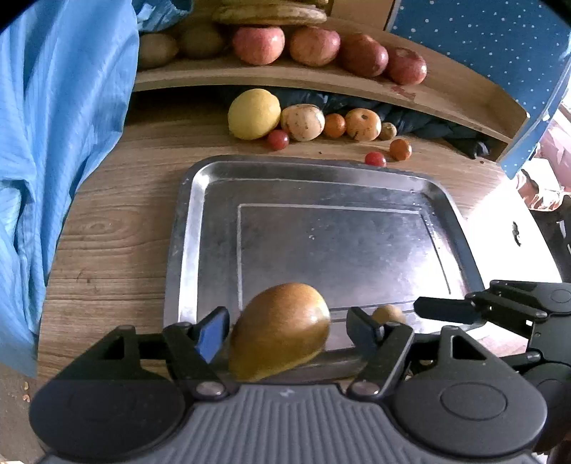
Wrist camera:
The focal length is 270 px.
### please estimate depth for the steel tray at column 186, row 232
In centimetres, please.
19.4 centimeters

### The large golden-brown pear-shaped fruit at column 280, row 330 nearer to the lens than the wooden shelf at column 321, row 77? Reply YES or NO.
YES

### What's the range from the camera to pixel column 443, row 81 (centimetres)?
35.1 centimeters

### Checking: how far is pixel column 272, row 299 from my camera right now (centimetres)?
14.6 centimeters

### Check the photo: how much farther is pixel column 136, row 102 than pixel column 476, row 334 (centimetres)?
10.9 centimeters

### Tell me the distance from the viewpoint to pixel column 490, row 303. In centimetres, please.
13.5 centimeters

